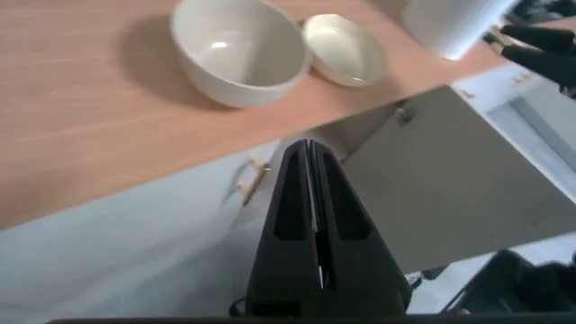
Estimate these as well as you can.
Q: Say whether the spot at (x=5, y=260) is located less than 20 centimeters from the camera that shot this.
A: no
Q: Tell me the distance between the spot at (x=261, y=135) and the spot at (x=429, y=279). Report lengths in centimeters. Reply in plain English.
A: Taking depth into account, the spot at (x=261, y=135) and the spot at (x=429, y=279) are 117.5 centimeters apart.
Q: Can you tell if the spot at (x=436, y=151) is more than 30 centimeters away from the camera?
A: yes
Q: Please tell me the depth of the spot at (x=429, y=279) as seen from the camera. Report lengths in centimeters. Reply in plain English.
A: The depth of the spot at (x=429, y=279) is 118.2 centimeters.
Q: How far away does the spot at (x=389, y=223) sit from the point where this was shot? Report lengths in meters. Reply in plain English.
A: The z-distance from the camera to the spot at (x=389, y=223) is 0.880 meters.
